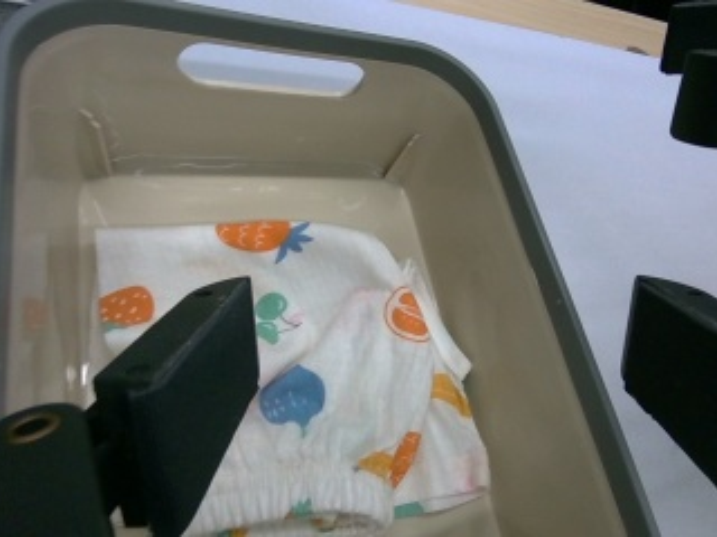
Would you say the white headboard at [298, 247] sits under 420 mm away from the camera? I can't spot any white headboard.
Estimate depth: pixel [567, 354]. It's about 191 mm away.
Is the basket at [554, 303] more than 300 mm from where the picture was taken? no
Find the table and give the pixel. [655, 224]
What's the distance between pixel [442, 265] and pixel [359, 256]? It's about 55 mm.
Is it the case that the garment at [321, 392] is closer to the camera than pixel [406, 112]? yes
